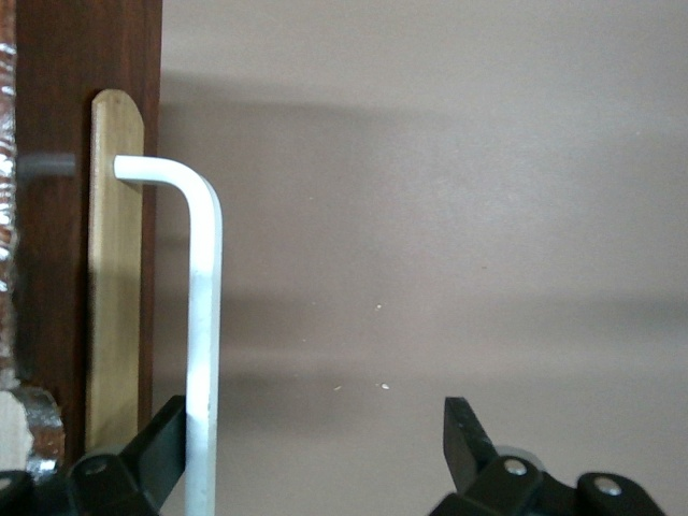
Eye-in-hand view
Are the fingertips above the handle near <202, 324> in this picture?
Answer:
No.
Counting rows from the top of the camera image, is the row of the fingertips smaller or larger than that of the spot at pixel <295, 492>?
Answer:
Smaller.
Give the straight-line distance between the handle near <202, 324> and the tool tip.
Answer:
64 mm.
